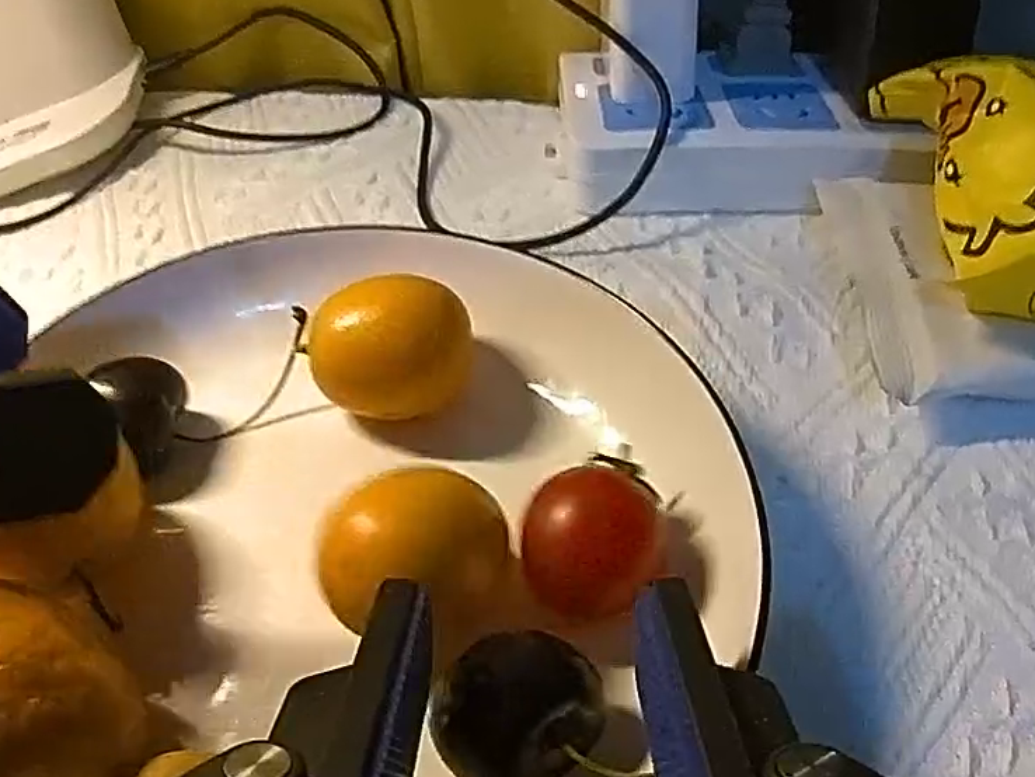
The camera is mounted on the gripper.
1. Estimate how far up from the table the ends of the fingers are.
3.3 cm
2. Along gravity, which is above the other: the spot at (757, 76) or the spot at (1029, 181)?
the spot at (1029, 181)
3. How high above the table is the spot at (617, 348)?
2.2 cm
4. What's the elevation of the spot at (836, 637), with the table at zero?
0.0 cm
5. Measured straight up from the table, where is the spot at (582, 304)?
2.5 cm
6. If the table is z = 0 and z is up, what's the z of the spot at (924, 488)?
0.0 cm
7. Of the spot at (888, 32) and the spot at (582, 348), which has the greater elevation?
the spot at (888, 32)
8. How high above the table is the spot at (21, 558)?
3.4 cm
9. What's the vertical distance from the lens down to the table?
14.9 cm
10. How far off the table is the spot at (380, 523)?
3.3 cm
